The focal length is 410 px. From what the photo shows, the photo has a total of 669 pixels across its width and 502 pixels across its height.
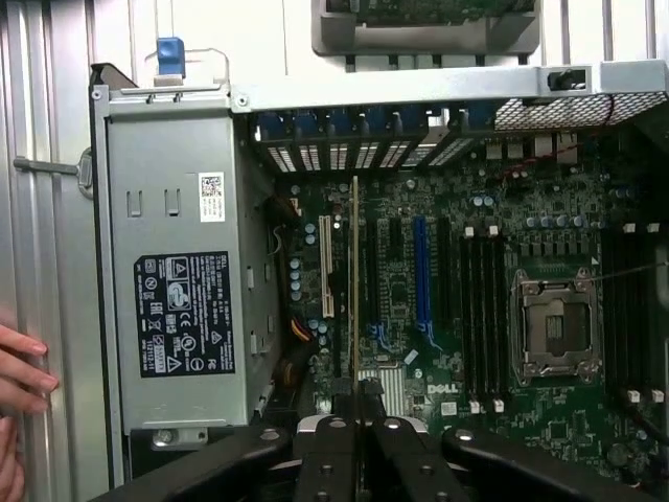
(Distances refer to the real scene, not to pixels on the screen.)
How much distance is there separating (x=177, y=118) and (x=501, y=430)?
35.6 centimetres

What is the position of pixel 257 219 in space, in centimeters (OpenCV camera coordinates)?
(-5.1, -2.5, 27.7)

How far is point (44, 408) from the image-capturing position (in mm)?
381

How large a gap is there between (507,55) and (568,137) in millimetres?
105

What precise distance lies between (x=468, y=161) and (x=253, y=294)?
0.737ft

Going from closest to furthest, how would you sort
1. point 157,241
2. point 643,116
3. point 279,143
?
point 157,241
point 279,143
point 643,116

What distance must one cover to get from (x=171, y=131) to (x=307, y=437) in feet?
0.577

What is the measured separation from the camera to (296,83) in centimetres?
20.9

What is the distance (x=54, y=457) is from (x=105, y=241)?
296mm

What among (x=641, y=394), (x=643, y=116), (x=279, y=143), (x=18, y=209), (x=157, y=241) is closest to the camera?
(x=157, y=241)

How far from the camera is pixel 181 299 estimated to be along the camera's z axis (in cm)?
21.6

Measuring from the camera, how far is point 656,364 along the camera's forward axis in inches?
14.10

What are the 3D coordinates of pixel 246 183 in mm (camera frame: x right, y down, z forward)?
(-52, -43, 244)

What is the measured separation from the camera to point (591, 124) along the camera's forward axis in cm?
31.8

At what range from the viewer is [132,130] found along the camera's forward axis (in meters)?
0.214

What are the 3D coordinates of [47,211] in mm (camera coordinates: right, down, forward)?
(-265, -41, 378)

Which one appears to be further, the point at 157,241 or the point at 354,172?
the point at 354,172

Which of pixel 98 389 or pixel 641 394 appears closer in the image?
pixel 641 394

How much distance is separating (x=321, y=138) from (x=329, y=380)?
0.213 meters

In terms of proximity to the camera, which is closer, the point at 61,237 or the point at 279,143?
the point at 279,143

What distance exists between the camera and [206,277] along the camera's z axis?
0.709ft

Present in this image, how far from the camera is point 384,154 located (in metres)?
0.300

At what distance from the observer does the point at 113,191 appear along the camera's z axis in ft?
0.705
